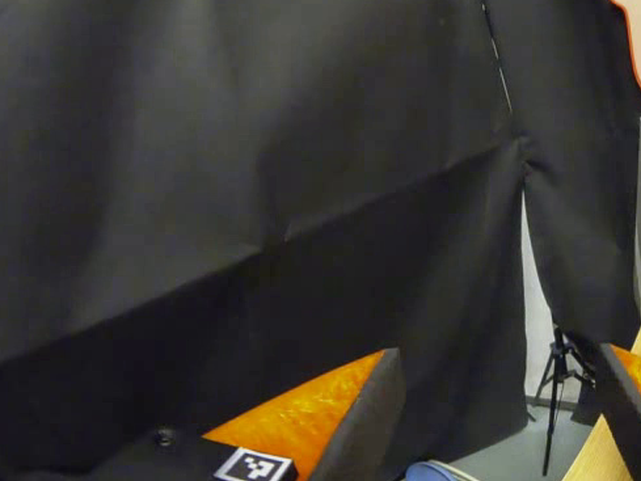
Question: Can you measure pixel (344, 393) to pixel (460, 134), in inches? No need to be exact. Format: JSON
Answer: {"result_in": 28}

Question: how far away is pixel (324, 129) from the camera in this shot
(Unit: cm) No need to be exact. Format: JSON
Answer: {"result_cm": 51}

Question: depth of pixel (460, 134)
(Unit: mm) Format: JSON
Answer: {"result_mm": 719}

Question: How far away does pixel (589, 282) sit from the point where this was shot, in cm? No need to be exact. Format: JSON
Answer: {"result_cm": 88}

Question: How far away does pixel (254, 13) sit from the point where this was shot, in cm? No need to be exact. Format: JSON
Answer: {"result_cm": 44}

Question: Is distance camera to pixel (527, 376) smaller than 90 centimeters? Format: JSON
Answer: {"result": false}

